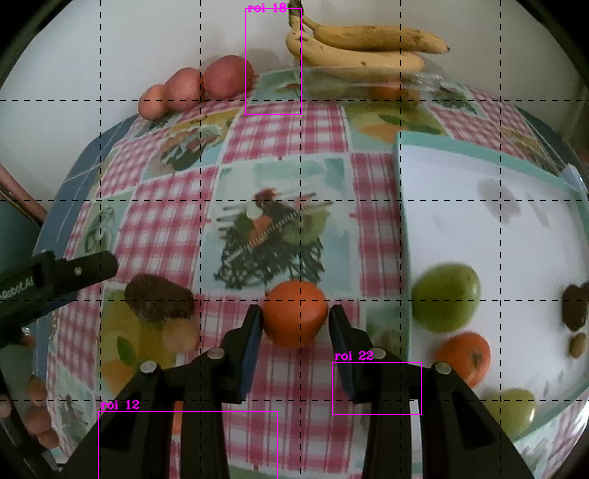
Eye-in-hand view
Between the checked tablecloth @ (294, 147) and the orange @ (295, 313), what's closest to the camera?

orange

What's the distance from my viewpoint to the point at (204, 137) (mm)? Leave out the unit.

231

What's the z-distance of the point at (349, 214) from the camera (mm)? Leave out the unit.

162

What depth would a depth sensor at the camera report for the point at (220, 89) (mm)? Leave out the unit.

254

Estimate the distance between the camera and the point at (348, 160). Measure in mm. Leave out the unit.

178

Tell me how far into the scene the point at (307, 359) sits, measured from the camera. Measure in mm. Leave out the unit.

128

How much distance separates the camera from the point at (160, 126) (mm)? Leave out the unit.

285

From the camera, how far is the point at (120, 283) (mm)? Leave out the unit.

174

